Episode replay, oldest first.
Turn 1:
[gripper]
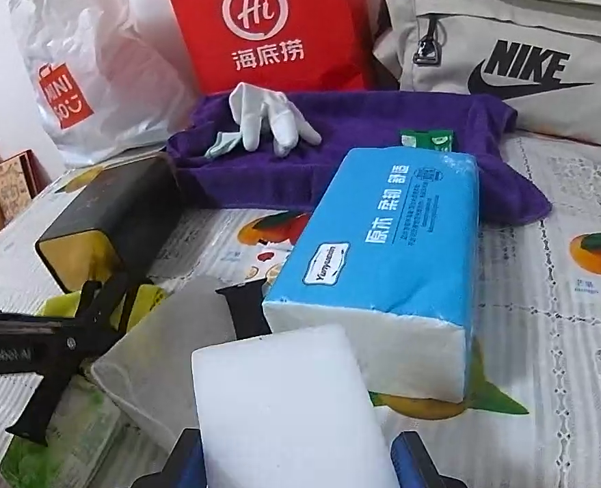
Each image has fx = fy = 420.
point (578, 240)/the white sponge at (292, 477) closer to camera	white sponge at (292, 477)
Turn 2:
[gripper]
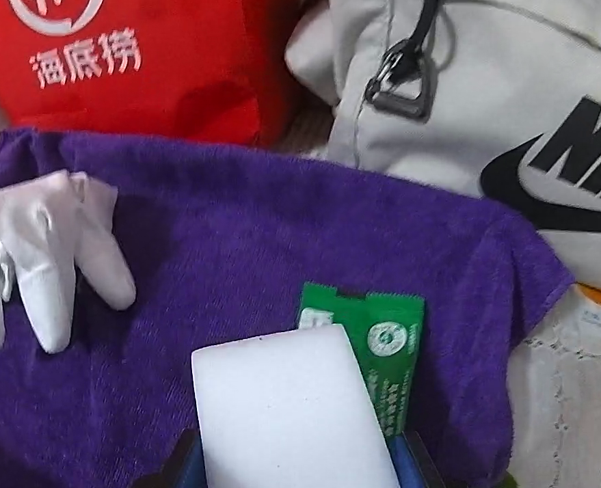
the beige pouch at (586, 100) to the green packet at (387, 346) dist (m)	0.142
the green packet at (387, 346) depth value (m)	0.172
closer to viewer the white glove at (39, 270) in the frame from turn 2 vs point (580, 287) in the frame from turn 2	white glove at (39, 270) in the frame from turn 2
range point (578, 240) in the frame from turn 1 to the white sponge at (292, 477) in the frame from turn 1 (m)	0.263
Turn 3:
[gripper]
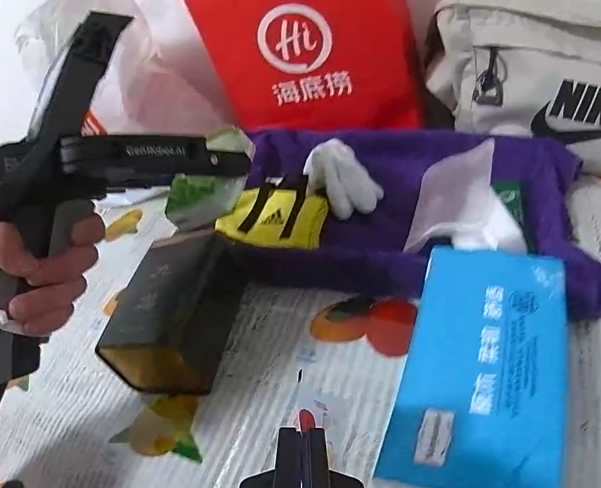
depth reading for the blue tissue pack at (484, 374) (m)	0.180
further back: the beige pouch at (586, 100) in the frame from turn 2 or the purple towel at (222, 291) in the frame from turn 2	purple towel
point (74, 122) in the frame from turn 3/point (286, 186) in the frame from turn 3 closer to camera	point (74, 122) in the frame from turn 3
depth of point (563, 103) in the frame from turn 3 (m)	0.344
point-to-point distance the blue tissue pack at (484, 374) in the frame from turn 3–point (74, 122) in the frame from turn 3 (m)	0.247
